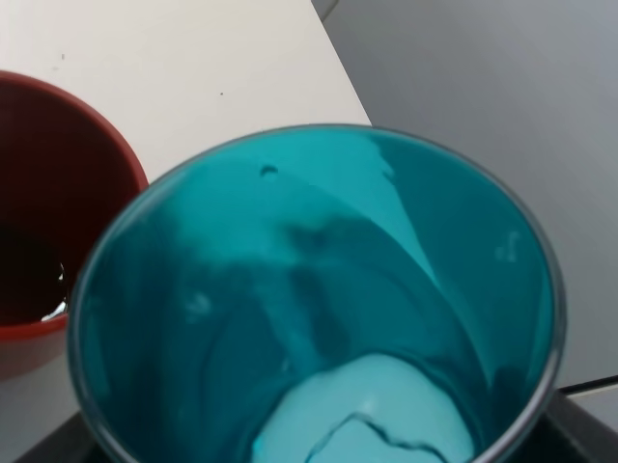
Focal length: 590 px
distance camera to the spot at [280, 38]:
38 centimetres
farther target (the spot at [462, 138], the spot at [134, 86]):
The spot at [462, 138]
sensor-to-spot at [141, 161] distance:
30 centimetres
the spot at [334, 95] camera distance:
39 centimetres
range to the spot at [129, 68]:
32 centimetres
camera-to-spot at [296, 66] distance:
38 centimetres
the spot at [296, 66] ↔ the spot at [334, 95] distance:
3 centimetres
